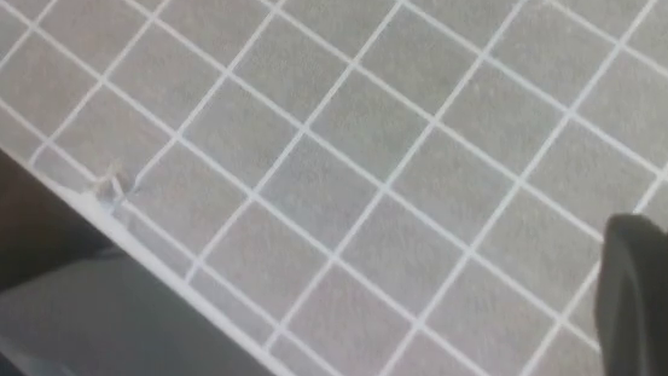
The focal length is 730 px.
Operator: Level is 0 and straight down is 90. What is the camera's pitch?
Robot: ~79 degrees.
